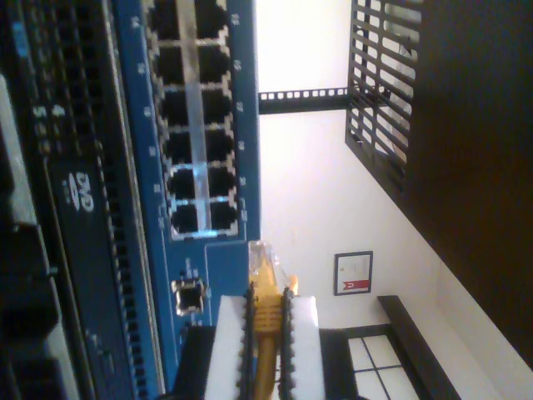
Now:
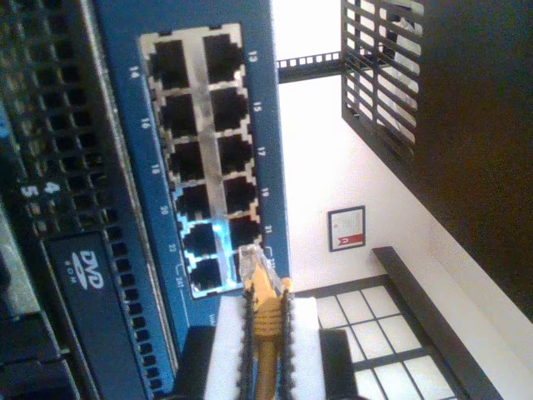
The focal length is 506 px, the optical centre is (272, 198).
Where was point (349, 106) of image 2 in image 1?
[352, 132]
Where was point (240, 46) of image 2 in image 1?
[224, 9]
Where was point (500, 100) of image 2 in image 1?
[478, 115]
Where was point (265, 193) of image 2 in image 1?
[241, 147]
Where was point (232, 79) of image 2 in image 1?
[217, 37]
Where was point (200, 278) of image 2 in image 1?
[179, 222]
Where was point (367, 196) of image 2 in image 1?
[374, 241]
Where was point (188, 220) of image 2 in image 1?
[172, 164]
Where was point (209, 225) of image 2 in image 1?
[190, 171]
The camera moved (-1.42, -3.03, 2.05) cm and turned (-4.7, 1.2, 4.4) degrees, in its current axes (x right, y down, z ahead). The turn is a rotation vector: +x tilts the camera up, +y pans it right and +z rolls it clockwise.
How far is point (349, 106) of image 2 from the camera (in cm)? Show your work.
In image 1: (352, 132)
Lens distortion: small
Without the rotation = (352, 132) rotated by (4.7, -1.2, -4.4) degrees = (335, 84)
Parallax in y = 84 - 106 = -22 px
Pixels from centre = 84 - 198 = -114 px
Depth = (focal length * move down - pixels from centre * move ahead) / parallax = (506 * (-3.03) - (-114) * 2.05) / (-22) = (-1533.18 - (-233.7)) / (-22) = -1299.48 / (-22) = 59.1 cm
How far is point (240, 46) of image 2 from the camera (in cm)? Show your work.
In image 1: (224, 9)
Lens distortion: small
Without the rotation = (224, 9) rotated by (4.7, -1.2, -4.4) degrees = (195, -36)
Parallax in y = -36 - 46 = -82 px
Pixels from centre = -36 - 198 = -234 px
Depth = (focal length * move down - pixels from centre * move ahead) / parallax = (506 * (-3.03) - (-234) * 2.05) / (-82) = (-1533.18 - (-479.7)) / (-82) = -1053.48 / (-82) = 12.8 cm
